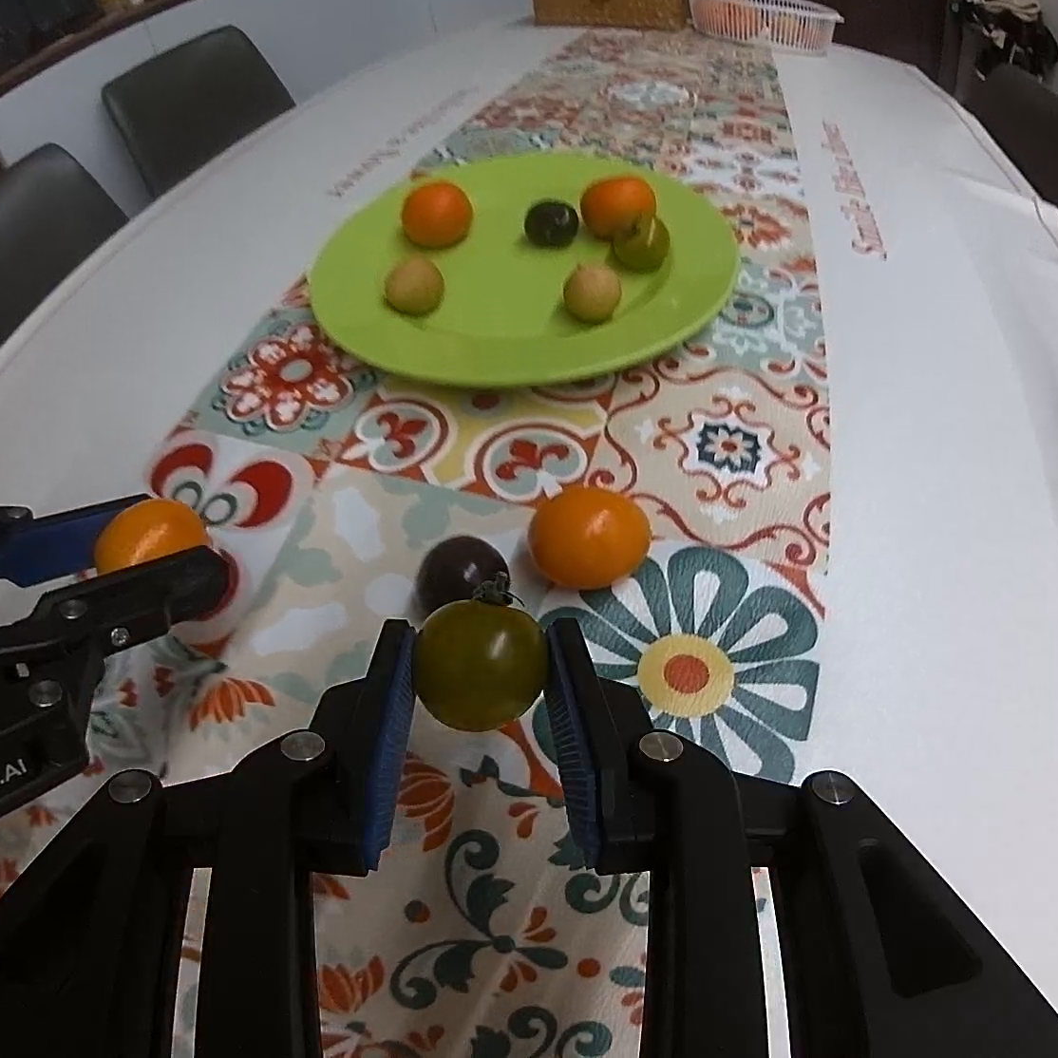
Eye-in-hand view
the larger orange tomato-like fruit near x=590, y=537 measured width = 37 mm
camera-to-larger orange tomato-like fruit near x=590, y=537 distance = 167 mm
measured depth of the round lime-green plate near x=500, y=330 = 257 mm
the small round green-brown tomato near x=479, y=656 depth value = 106 mm
